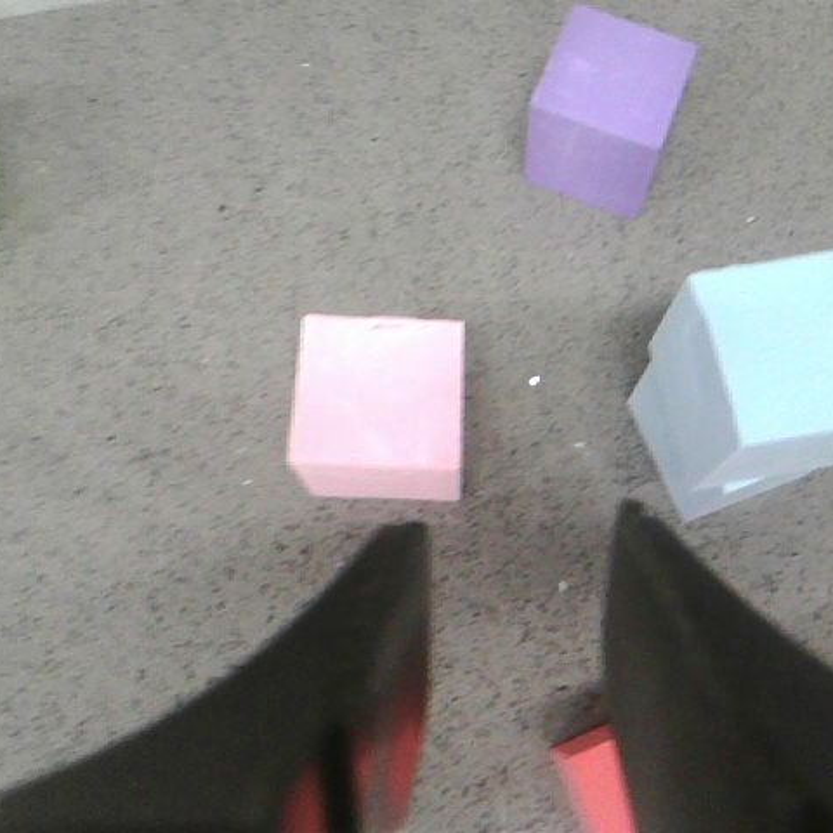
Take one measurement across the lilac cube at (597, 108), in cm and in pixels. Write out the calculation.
Actual size ≈ 5.9 cm
Endpoints: (538, 88), (667, 132)
Apparent size = √((667 - 538)² + (132 - 88)²) = 136 px
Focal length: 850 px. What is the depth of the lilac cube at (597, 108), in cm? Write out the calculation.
Depth = focal length × actual size / apparent size = 850 × 5.9 / 136 = 36.9 cm
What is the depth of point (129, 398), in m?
0.374
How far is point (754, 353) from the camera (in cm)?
26.3
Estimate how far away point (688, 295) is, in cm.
27.4
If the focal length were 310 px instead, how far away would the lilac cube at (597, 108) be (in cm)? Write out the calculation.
Depth = focal length × actual size / apparent size = 310 × 5.9 / 136 = 13.4 cm
